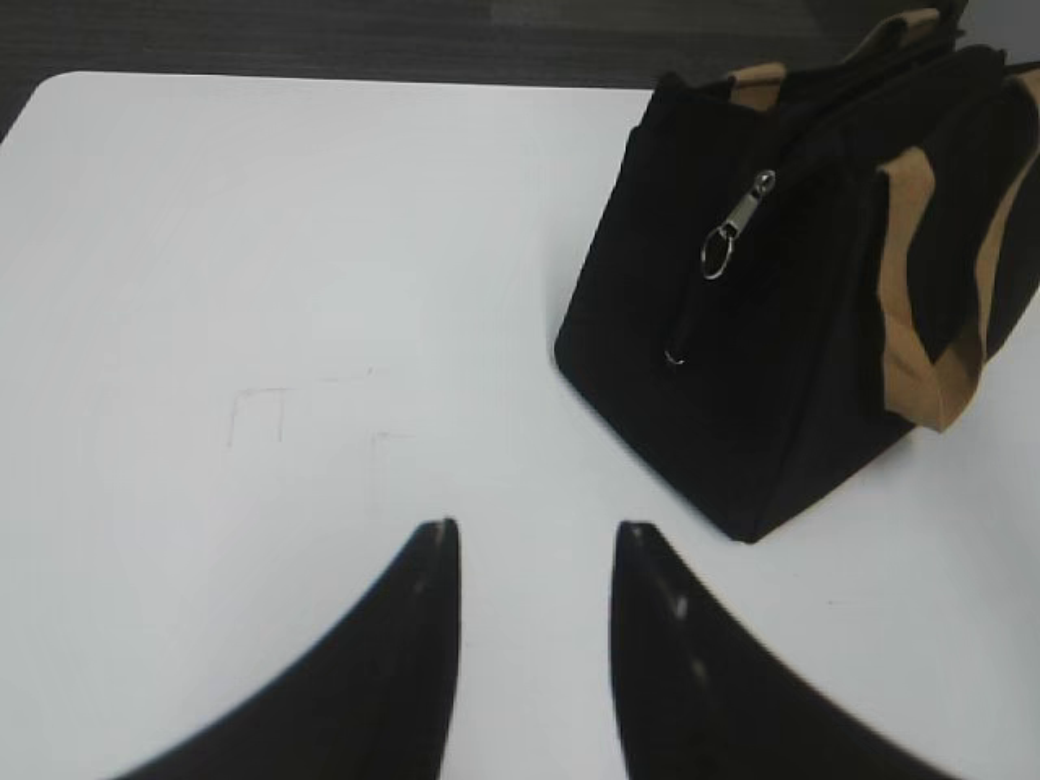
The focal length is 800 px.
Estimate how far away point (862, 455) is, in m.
0.39
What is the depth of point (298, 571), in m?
0.37
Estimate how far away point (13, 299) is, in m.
0.49
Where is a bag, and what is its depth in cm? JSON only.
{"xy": [803, 283], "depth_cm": 30.8}
